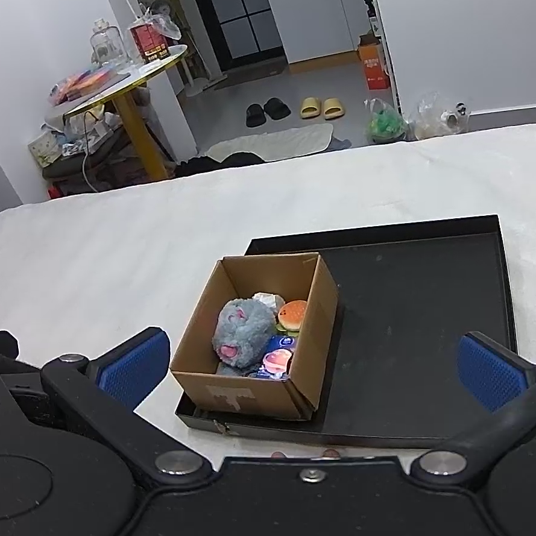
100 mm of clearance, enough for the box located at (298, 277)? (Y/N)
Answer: N
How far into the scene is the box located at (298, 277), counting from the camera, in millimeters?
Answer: 601 mm or so.
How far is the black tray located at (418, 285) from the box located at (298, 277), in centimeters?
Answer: My estimate is 17.0 cm.
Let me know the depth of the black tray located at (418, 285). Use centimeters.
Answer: I'd say 61.8 cm.
